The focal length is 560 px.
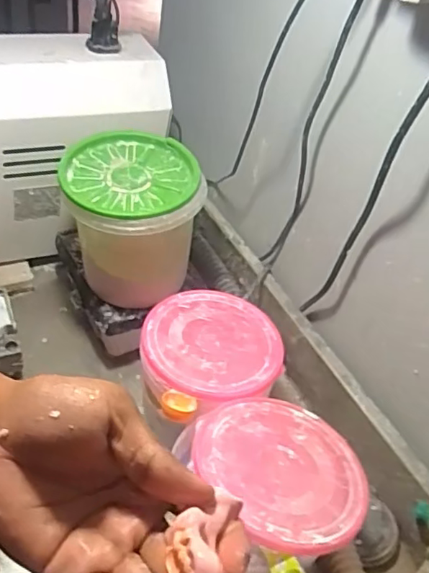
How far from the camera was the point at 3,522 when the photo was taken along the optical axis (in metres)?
0.268

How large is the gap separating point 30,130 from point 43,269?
26.0 cm

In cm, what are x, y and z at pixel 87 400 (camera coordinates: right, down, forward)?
(-6.4, 5.6, 28.0)

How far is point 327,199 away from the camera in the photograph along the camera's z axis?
70.5 cm

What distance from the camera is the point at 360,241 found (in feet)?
2.110

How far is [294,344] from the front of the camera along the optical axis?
77.3cm

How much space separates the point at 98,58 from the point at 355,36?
353 mm

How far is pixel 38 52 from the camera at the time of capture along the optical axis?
71.4 cm

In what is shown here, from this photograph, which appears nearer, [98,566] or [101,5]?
[98,566]

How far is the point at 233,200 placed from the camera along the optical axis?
85.9 cm

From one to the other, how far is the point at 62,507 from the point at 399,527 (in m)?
0.498

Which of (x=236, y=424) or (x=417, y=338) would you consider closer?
(x=236, y=424)

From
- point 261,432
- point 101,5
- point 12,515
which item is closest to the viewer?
point 12,515

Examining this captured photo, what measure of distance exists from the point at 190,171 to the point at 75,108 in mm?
183

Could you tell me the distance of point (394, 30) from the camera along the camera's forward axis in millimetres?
549

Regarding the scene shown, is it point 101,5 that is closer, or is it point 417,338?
point 417,338

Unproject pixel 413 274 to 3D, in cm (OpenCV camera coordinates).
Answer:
(20.1, -1.4, 60.5)

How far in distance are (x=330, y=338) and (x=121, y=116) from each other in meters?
0.407

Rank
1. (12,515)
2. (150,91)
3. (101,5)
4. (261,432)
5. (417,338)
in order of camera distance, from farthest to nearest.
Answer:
(150,91)
(101,5)
(417,338)
(261,432)
(12,515)

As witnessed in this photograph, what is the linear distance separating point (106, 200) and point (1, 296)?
22.4 centimetres

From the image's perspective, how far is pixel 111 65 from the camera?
74.7 cm

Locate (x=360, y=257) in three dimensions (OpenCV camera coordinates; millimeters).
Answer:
(162, -35, 662)

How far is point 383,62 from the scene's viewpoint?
1.879 ft
